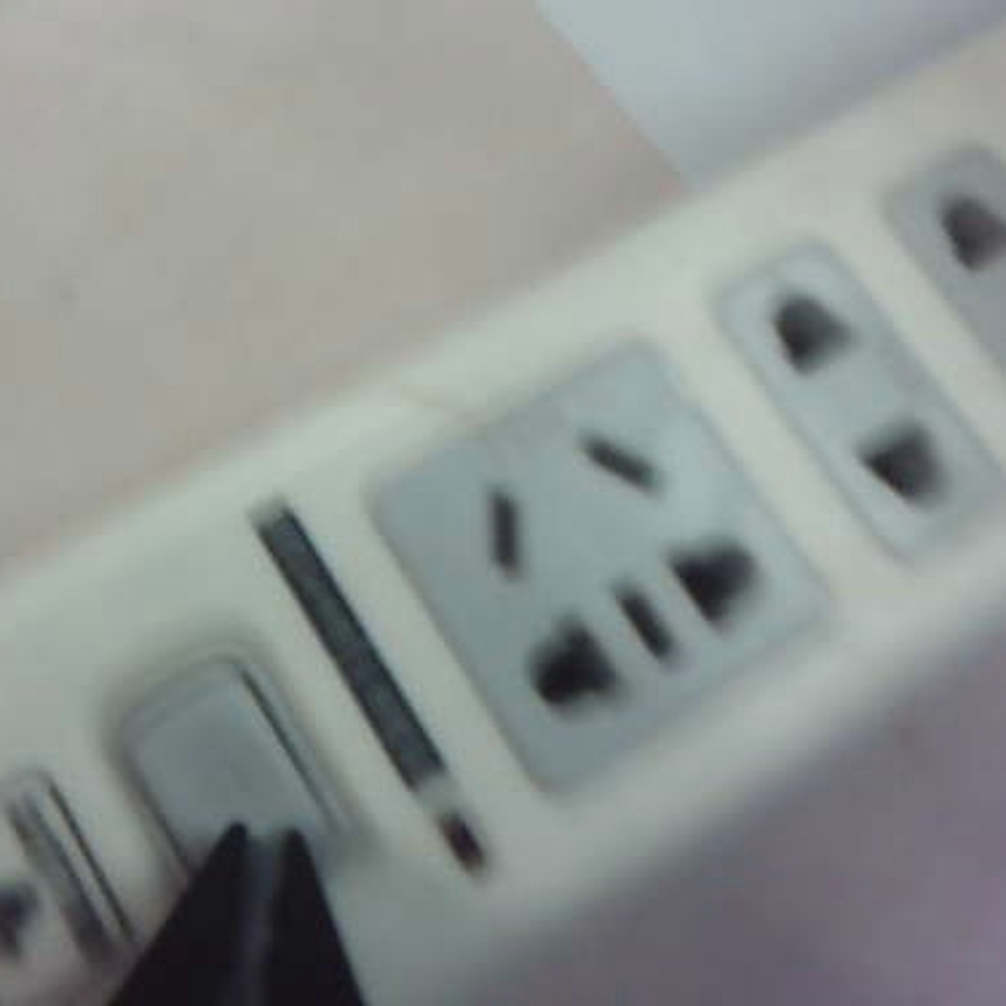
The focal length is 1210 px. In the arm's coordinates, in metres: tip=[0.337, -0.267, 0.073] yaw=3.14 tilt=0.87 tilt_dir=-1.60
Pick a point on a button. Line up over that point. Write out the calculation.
Button: pixel (218, 755)
Where the gripper would land: (263, 853)
Offset right in the image ≈ -0.004 m
Offset up in the image ≈ 0.008 m
Image right, in the arm's axes = (cos(yaw), sin(yaw)) = (cos(3.14), sin(3.14)) = (-1.000, 0.002)
Image up, in the arm's axes = (-sin(yaw), cos(yaw)) = (-0.002, -1.000)
Move = offset right × image right + offset up × image up = -0.004 × (-1.000, 0.002) + 0.008 × (-0.002, -1.000) = (0.004, -0.008) m
New position = tip + move = (0.337, -0.267) + (0.004, -0.008) = (0.341, -0.275) m
Distance to move = √(0.004² + (-0.008)²) = 0.009 m
Lined up before the move (within 0.02 m)? 0.009 < 0.02, so yes
